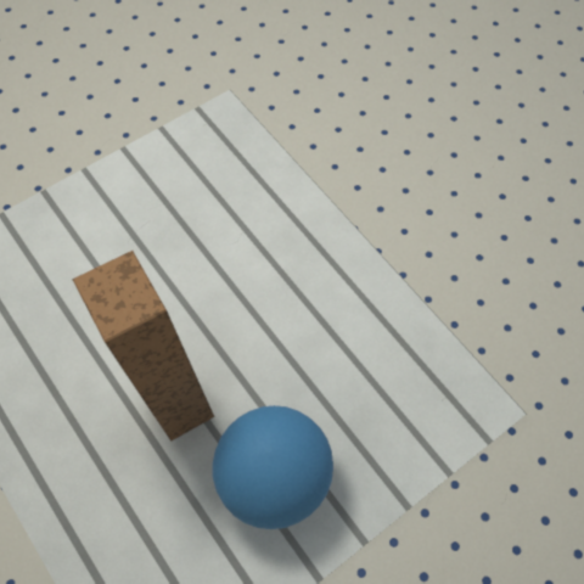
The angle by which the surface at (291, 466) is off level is 25 deg.
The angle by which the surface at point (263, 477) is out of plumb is 66 deg.
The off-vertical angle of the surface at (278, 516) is 22 deg.
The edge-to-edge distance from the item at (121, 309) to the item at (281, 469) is 23 mm.
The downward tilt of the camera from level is 62 deg.
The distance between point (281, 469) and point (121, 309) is 118 mm.
